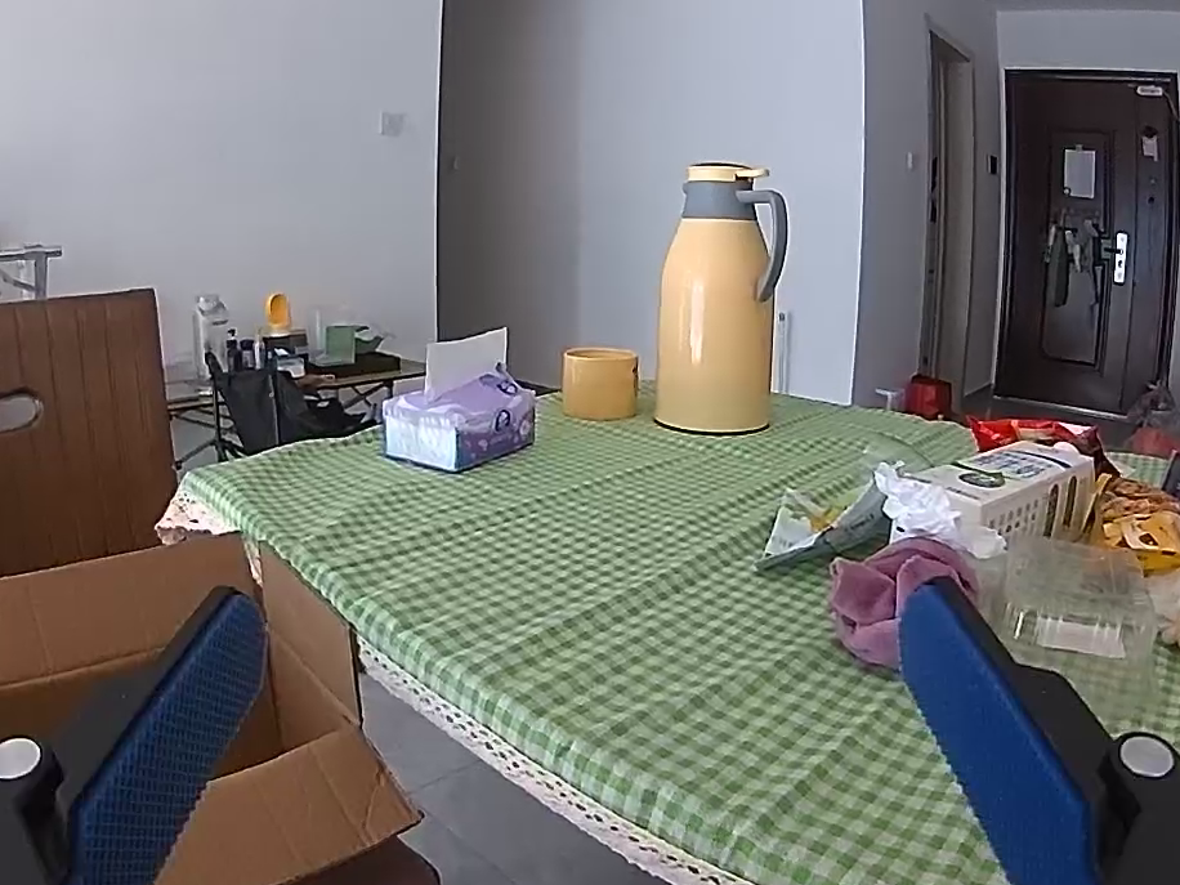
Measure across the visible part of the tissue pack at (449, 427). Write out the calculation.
True span ≈ 15.9 cm
Edges: (384, 445), (534, 405)
Span in the image = √((534 - 384)² + (445 - 405)²) = 155 px
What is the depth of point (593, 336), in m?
4.14
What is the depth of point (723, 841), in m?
0.28
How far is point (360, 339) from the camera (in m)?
2.67
